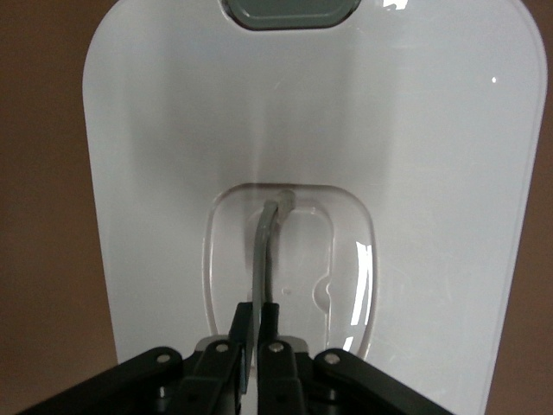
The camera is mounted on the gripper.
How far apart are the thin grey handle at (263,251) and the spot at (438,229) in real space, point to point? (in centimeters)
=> about 12.6 centimeters
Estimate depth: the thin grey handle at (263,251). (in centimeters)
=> about 17.8 centimeters
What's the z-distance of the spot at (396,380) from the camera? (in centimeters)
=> about 10.0 centimeters
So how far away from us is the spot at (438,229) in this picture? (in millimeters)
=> about 226 millimeters
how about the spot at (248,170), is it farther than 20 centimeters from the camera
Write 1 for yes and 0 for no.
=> 1
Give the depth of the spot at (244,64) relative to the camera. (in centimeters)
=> about 21.4 centimeters
